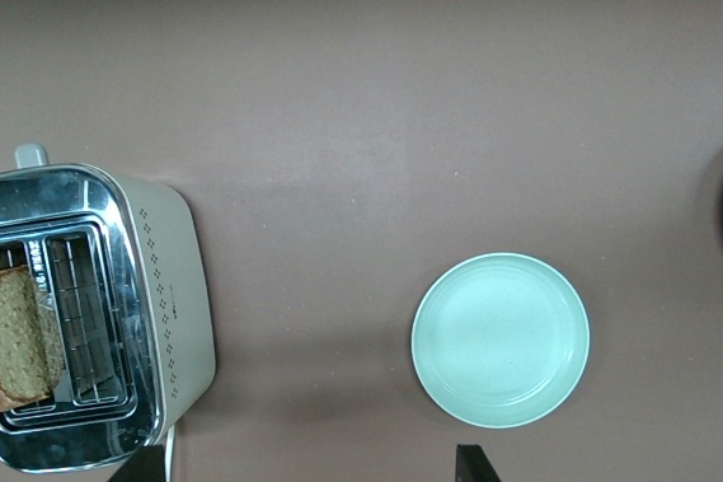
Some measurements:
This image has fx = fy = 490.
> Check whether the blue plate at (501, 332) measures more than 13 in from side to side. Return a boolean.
False
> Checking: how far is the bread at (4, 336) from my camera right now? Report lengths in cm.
I'd say 37 cm.
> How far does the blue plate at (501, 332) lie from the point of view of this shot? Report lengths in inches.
Somewhere near 22 in.
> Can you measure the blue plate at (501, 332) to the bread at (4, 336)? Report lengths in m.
That's roughly 0.48 m.
